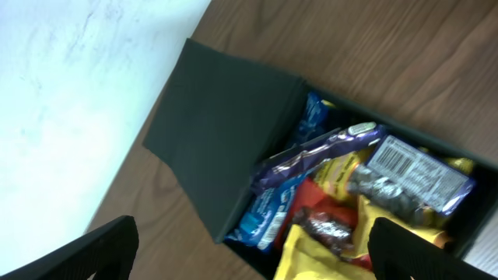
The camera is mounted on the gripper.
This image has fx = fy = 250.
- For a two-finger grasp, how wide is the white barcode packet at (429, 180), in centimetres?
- ~3.7 cm.
